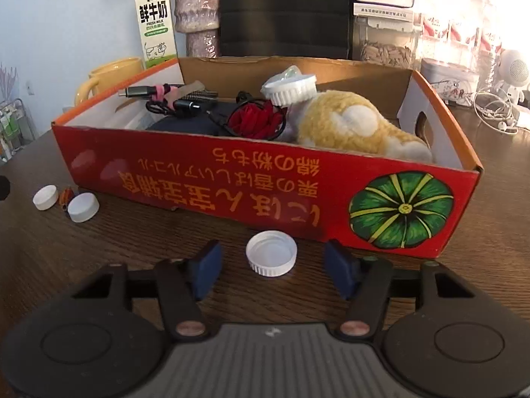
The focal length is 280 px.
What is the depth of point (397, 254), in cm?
16.3
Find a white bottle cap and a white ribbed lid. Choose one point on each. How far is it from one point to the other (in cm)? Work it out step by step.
White bottle cap: at (270, 250), depth ≈ 16.1 cm
White ribbed lid: at (291, 87), depth ≈ 19.9 cm
Difference in the image plane ≈ 11.1 cm
Depth difference = 19.9 − 16.1 = 3.8 cm
Distance = √(difference in the image plane² + depth difference²) = √(11.1² + 3.8²) = 11.7 cm
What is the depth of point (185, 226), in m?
0.192
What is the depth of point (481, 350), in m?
0.039
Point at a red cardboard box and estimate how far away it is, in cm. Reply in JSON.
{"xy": [366, 201], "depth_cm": 14.5}
